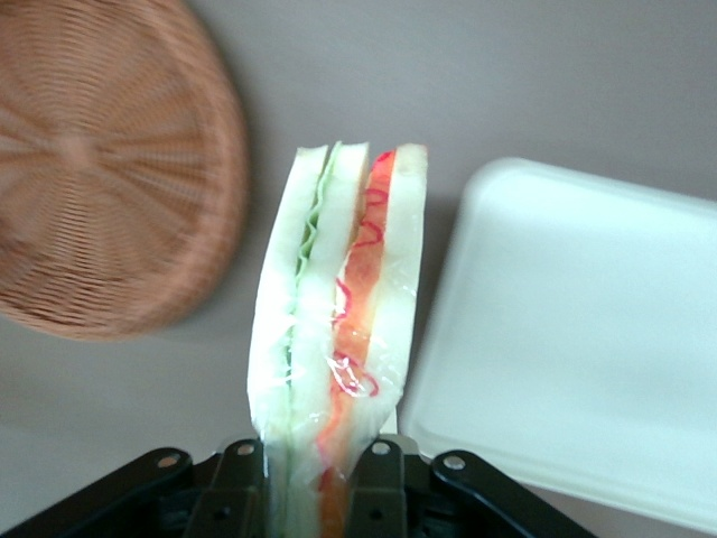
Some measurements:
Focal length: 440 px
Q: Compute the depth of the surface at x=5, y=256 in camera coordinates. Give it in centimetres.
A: around 36.6 cm
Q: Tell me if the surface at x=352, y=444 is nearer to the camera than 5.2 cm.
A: no
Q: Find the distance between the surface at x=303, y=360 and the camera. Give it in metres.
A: around 0.115 m
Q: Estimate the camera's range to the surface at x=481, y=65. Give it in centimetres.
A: around 30.1 cm
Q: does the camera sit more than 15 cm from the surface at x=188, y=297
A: yes
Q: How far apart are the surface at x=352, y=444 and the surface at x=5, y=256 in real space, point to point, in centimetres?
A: around 39.8 cm
